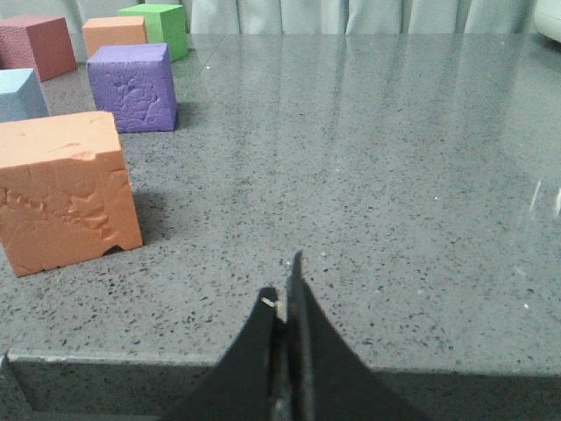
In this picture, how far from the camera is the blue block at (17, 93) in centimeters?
~28.7 centimeters
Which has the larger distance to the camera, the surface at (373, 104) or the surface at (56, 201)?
the surface at (373, 104)
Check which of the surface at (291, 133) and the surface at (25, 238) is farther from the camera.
the surface at (291, 133)
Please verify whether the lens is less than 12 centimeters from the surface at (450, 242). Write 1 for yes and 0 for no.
0
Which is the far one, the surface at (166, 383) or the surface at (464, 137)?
the surface at (464, 137)
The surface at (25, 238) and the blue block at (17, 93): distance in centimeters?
~12.8 centimeters
